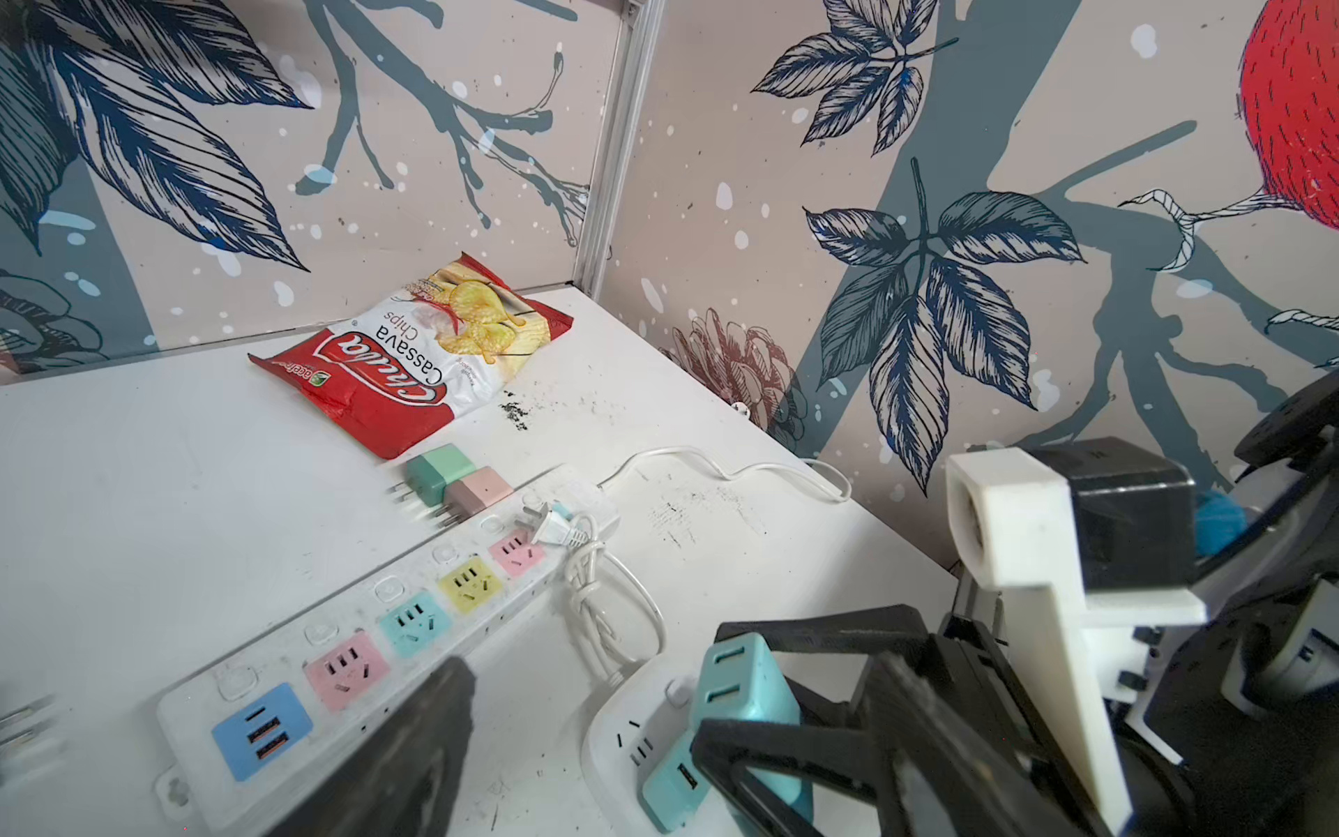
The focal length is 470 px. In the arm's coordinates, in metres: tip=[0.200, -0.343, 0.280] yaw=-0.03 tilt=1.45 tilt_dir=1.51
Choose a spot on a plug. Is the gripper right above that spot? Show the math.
Plug: pixel (750, 699)
Where the gripper would land: below the picture
Error right in the picture ≈ 0.046 m
Error up in the picture ≈ 0.026 m
Picture right, in the arm's axes = (cos(yaw), sin(yaw)) = (cos(-0.03), sin(-0.03)) = (1.000, -0.030)
Picture up, in the arm's axes = (-sin(yaw), cos(yaw)) = (0.030, 1.000)
Move = error right × picture right + error up × picture up = 0.046 × (1.000, -0.030) + 0.026 × (0.030, 1.000) = (0.047, 0.025) m
New position = tip + move = (0.200, -0.343) + (0.047, 0.025) = (0.247, -0.318) m
Distance to move = √(0.047² + 0.025²) = 0.053 m
Lined up (within 0.02 m)? 0.053 ≥ 0.02, so no
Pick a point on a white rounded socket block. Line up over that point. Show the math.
White rounded socket block: pixel (623, 731)
Where the gripper would land: below the picture
Error right in the picture ≈ 0.047 m
Error up in the picture ≈ 0.094 m
Picture right, in the arm's axes = (cos(yaw), sin(yaw)) = (cos(-0.03), sin(-0.03)) = (1.000, -0.030)
Picture up, in the arm's axes = (-sin(yaw), cos(yaw)) = (0.030, 1.000)
Move = error right × picture right + error up × picture up = 0.047 × (1.000, -0.030) + 0.094 × (0.030, 1.000) = (0.050, 0.093) m
New position = tip + move = (0.200, -0.343) + (0.050, 0.093) = (0.250, -0.250) m
Distance to move = √(0.050² + 0.093²) = 0.106 m
Lined up before the move (within 0.02 m)? 0.106 ≥ 0.02, so no
